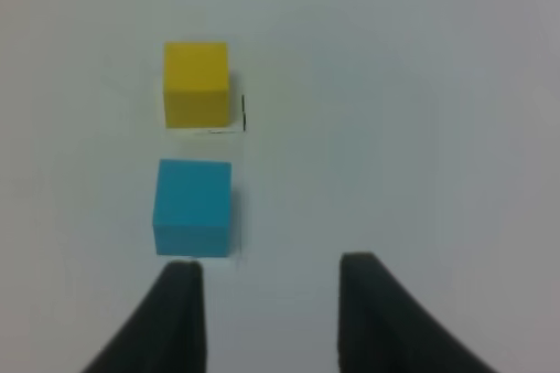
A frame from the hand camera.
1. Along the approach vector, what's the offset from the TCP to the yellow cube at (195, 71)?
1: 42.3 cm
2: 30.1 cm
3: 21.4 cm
2
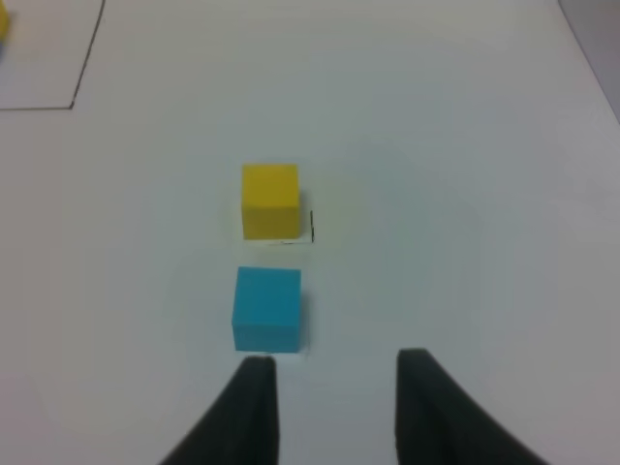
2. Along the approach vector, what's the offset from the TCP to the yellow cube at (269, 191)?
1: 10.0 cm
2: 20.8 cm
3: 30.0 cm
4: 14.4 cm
3
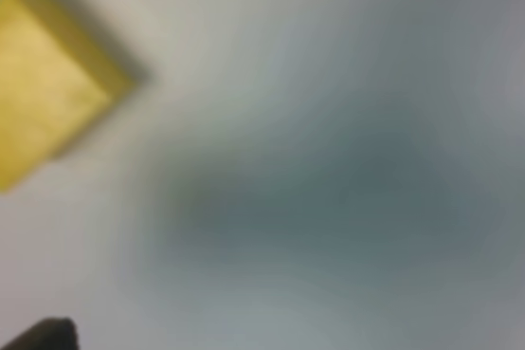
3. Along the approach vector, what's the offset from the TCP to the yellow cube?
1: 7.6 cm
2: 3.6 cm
1
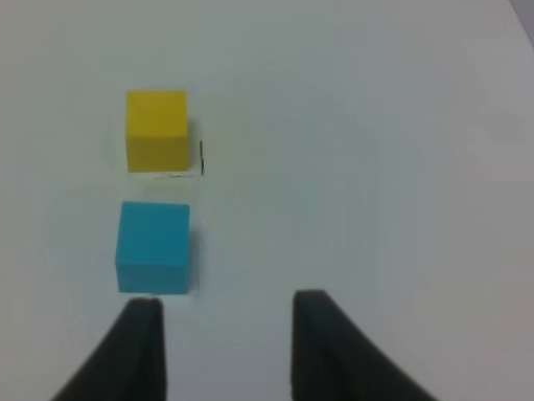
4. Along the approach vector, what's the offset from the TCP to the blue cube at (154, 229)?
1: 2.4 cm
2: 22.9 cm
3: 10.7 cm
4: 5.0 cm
2
